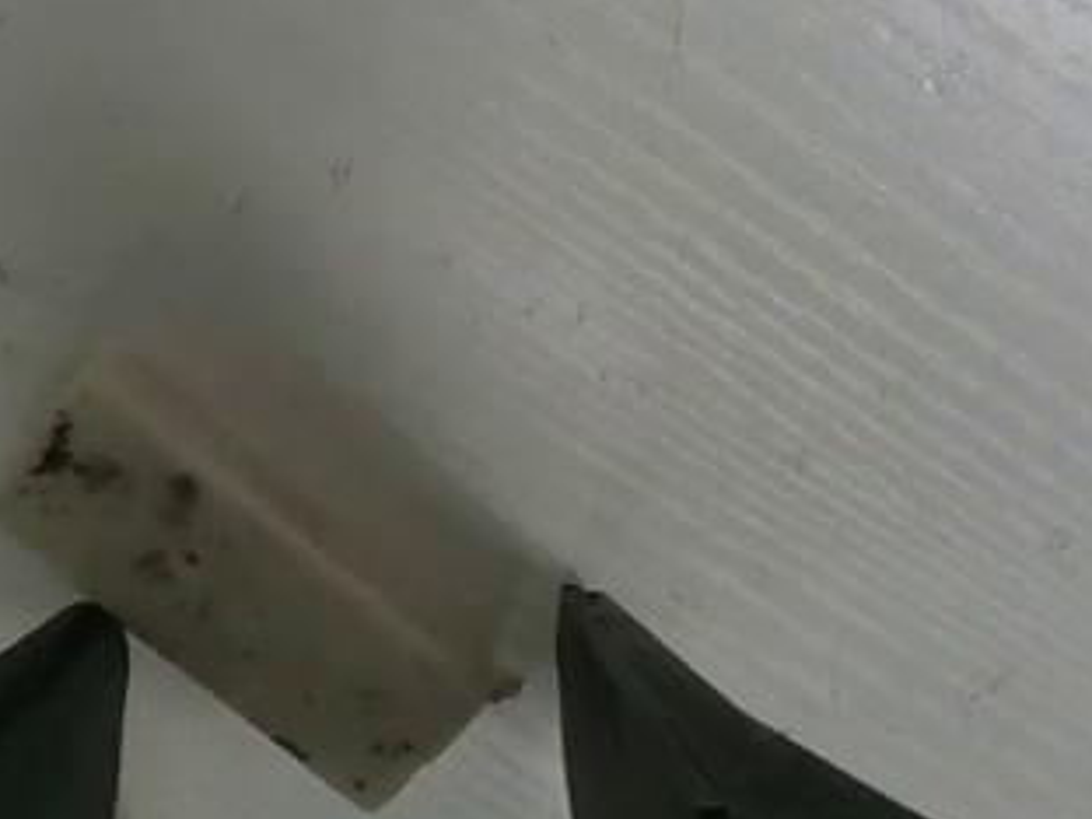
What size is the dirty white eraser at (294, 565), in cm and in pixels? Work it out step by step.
Actual size ≈ 5.4 cm
Edges: (67, 388), (478, 709)
Size in the image = √((478 - 67)² + (709 - 388)²) = 521 px
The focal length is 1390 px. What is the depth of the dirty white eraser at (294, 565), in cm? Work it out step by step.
Depth = focal length × actual size / size in the image = 1390 × 5.4 / 521 = 14.4 cm
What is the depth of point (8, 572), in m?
0.15
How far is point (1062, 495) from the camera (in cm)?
14.2
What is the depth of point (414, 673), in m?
0.14
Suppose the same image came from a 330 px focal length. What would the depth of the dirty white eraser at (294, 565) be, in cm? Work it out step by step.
Depth = focal length × actual size / size in the image = 330 × 5.4 / 521 = 3.4 cm
